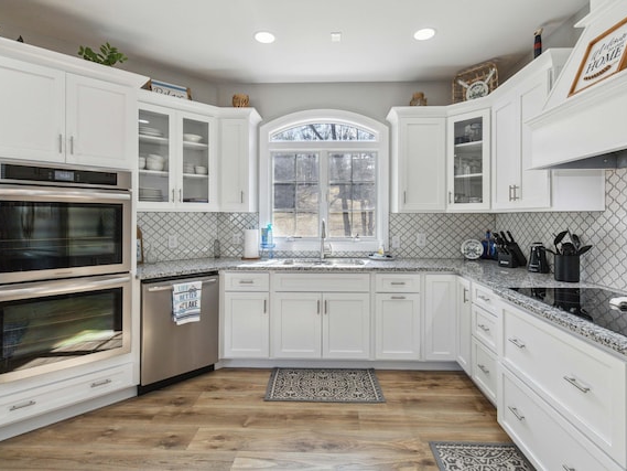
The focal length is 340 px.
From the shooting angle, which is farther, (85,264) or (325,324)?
(325,324)

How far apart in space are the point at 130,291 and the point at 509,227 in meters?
3.32

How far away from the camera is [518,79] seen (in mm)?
2427

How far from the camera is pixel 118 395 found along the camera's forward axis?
8.42 ft

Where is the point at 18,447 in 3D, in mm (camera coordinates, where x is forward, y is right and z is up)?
(2061, -1744, -1251)

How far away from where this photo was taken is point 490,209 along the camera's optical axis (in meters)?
2.84

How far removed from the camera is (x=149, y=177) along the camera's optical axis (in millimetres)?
3019

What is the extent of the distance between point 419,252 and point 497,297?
1.49m

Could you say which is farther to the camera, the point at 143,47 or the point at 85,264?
the point at 143,47

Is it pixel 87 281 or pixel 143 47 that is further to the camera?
pixel 143 47

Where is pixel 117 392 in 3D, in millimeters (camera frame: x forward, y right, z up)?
(2564, -1451, -1159)

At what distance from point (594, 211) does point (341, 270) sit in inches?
71.8

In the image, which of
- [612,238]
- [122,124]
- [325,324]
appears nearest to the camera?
[612,238]

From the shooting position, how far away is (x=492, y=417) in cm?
227

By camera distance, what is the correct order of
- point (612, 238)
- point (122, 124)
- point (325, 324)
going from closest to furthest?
1. point (612, 238)
2. point (122, 124)
3. point (325, 324)

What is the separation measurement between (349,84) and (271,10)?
4.54 feet

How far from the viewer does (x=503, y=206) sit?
2.66 m

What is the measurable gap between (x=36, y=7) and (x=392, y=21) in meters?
2.50

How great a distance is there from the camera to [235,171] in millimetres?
3330

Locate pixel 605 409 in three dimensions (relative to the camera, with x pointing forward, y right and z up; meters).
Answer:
(1.21, 1.06, -0.63)

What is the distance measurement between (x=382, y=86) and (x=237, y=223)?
2099 millimetres

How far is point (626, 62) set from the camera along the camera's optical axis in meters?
1.37

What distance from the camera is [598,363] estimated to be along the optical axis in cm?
125
